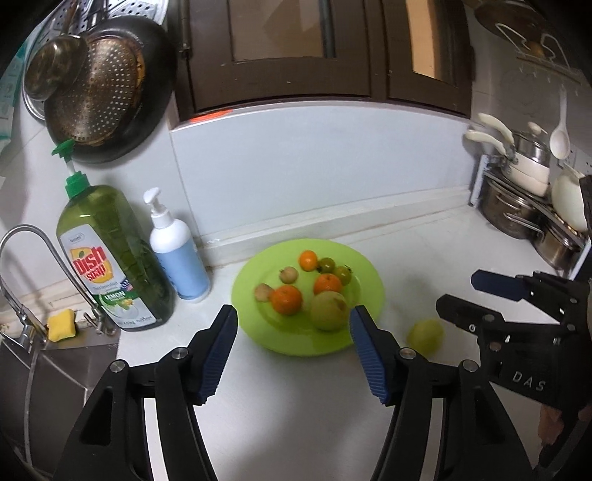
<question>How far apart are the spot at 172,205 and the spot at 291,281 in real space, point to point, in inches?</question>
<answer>8.9</answer>
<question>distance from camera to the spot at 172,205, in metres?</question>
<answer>0.323</answer>
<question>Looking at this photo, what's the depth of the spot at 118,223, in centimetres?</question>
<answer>21.0</answer>
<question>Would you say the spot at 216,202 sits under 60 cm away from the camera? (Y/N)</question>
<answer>Y</answer>
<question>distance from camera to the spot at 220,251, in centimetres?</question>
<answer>38.8</answer>
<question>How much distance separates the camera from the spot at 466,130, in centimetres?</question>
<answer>39.2</answer>
